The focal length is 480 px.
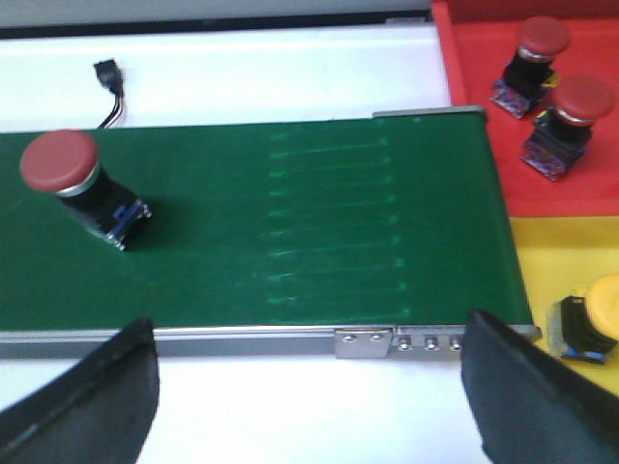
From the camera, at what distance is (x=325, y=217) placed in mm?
300

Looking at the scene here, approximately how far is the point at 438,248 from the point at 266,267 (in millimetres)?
104

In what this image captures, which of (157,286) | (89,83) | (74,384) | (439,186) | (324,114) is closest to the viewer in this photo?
(74,384)

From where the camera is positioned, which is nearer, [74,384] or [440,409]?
[74,384]

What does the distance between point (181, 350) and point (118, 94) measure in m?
0.260

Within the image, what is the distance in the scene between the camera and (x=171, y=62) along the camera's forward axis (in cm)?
46.7

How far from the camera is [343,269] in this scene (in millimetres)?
283

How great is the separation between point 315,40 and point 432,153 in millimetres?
215

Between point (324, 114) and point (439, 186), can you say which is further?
point (324, 114)

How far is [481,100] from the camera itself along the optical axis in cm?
41.9

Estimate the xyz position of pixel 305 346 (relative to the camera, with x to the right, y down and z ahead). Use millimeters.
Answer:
(-1, 78, 296)

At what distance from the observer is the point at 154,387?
0.102 meters

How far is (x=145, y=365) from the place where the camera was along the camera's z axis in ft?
0.319

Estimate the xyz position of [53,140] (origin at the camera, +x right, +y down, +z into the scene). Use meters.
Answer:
(-0.127, -0.040, 0.242)

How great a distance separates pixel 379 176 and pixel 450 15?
0.774ft

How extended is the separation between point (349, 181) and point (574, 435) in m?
0.250

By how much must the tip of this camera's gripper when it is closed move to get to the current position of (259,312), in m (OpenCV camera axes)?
(-0.030, 0.021, 0.158)

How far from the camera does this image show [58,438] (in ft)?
0.225

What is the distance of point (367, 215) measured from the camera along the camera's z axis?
11.78 inches

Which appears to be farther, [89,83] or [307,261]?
[89,83]

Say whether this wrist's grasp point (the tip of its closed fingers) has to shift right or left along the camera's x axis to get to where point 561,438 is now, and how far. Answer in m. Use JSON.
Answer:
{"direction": "right", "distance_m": 0.034}

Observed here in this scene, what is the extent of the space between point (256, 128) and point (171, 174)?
66 millimetres

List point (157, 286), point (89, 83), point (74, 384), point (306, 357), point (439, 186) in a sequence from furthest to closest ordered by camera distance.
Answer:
point (89, 83)
point (306, 357)
point (439, 186)
point (157, 286)
point (74, 384)

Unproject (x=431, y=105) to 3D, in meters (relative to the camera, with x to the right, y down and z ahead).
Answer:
(0.111, -0.101, 0.422)

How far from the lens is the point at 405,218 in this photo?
0.296 m

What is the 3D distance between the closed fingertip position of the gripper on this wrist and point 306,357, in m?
0.221

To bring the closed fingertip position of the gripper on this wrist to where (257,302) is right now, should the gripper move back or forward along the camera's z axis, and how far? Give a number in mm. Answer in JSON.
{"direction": "forward", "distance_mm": 161}
